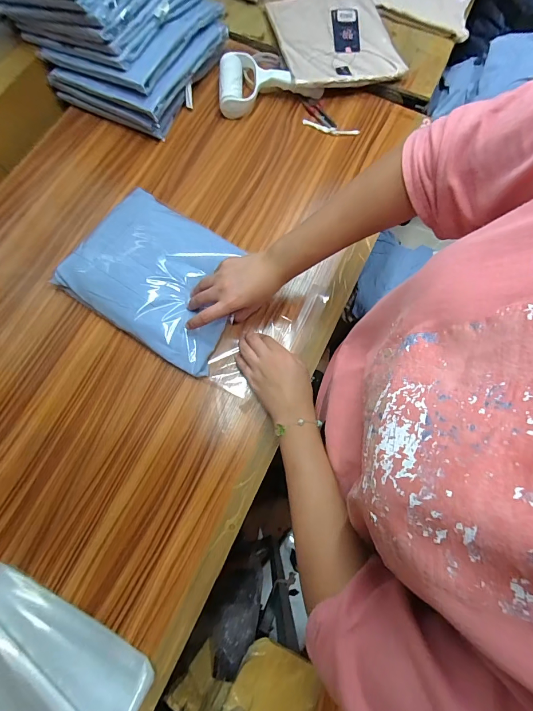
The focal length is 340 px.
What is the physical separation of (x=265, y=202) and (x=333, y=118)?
8.55 inches

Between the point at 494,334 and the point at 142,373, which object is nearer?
the point at 494,334

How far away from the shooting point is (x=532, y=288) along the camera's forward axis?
178mm

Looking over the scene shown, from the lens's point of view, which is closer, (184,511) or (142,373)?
(184,511)

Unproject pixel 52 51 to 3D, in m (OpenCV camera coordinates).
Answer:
(-0.352, -0.503, 0.559)

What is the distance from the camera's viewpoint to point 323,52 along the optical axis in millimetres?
629

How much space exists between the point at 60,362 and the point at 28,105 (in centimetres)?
47.4

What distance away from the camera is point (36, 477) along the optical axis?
0.464 m

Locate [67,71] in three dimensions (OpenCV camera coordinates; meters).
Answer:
(-0.335, -0.479, 0.571)

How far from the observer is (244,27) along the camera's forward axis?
0.677 m

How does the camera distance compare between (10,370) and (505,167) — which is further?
(10,370)

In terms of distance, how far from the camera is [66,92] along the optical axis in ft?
1.972

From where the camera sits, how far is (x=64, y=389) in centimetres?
48.9

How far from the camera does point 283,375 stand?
0.435 meters

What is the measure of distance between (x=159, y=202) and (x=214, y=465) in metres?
0.419

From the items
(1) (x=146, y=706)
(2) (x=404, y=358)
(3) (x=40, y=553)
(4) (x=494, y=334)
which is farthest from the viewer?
(3) (x=40, y=553)

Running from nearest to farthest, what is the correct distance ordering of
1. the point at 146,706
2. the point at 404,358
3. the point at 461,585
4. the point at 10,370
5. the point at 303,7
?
the point at 461,585 → the point at 404,358 → the point at 146,706 → the point at 10,370 → the point at 303,7

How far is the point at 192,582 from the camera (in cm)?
43.0

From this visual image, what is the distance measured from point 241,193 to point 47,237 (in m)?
0.332

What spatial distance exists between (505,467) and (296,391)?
0.273 m

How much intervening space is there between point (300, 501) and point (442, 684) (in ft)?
0.569

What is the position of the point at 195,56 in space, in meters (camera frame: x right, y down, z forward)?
(-0.123, -0.524, 0.586)

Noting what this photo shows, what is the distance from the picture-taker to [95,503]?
0.455 m
